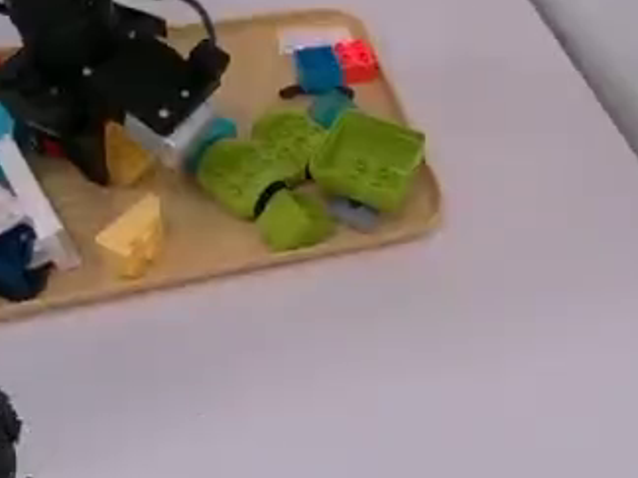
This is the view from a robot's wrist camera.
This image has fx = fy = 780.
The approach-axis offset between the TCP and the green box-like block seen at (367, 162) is 40.5 cm.
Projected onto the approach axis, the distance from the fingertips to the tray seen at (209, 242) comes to 36.2 cm.
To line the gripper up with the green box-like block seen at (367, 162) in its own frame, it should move 1.2 cm left and 17.3 cm down.
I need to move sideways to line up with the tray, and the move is 11.6 cm left.
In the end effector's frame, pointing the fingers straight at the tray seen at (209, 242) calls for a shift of 11.6 cm left and 21.1 cm down.
